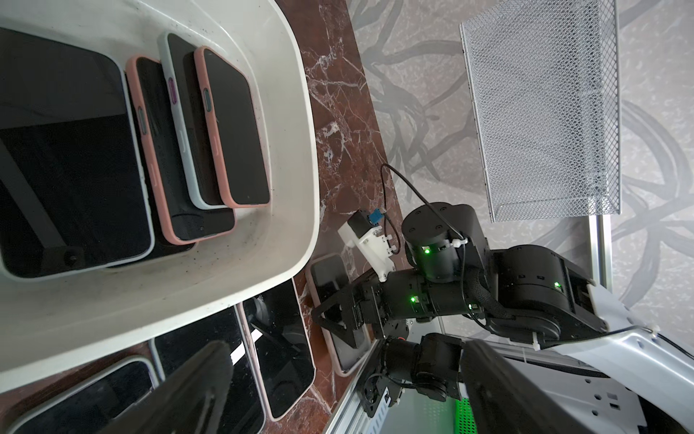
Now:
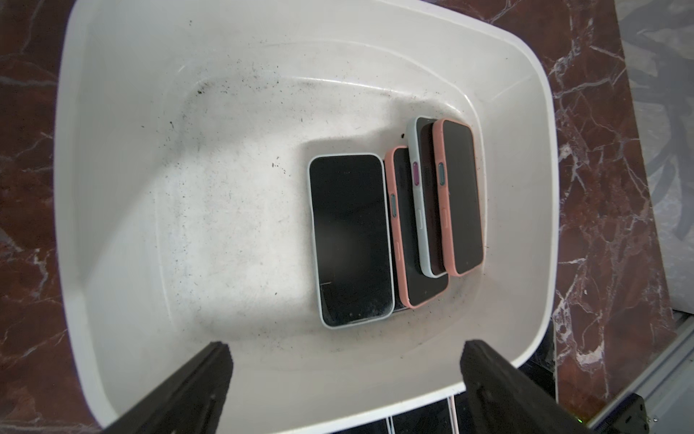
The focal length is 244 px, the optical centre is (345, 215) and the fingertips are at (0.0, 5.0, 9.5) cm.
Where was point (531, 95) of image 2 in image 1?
[285, 46]
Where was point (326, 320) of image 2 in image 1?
[16, 270]
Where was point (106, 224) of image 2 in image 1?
out of view
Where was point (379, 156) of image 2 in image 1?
[116, 61]
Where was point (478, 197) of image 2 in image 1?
[260, 143]
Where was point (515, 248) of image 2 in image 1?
[292, 183]
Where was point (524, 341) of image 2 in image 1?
[299, 255]
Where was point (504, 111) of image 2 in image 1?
[270, 62]
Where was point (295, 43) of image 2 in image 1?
out of view
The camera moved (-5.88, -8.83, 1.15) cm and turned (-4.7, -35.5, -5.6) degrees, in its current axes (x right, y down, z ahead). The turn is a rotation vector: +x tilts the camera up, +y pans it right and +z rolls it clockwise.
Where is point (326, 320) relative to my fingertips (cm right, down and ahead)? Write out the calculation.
Match in image 1: (16, 270)
Lens distortion: small
Without the rotation = (16, 270) rotated by (4.7, 35.5, 5.6) degrees = (266, 218)
Shift in y = 218 − 320 = -102 px
Pixels from centre = 218 − 215 = 3 px
Depth = (focal length × move down − pixels from centre × move ahead) / shift = (244 × (-8.83) − 3 × 1.15) / (-102) = (-2154.52 − 3.45) / (-102) = -2157.97 / (-102) = 21.2 cm
Right of the camera ≈ -1.6 cm
Down from the camera ≈ 8.5 cm
Offset = (right, down, depth) − fingertips = (-1.6, 8.5, 21.2) − (0.0, 5.0, 9.5) = (-1.6, 3.5, 11.7) cm
Between the fingers? no
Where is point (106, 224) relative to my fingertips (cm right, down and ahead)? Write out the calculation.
Match in image 1: out of view, so can't triangulate
Depth ≈ 15.3 cm
Right of the camera = (x − centre x) × depth / focal length = (106 − 345) × 15.3 / 244 = -15.0 cm
Down from the camera = (y − centre y) × depth / focal length = (224 − 215) × 15.3 / 244 = 0.6 cm
Offset = (right, down, depth) − fingertips = (-15.0, 0.6, 15.3) − (0.0, 5.0, 9.5) = (-15.0, -4.4, 5.8) cm
Between the fingers? no
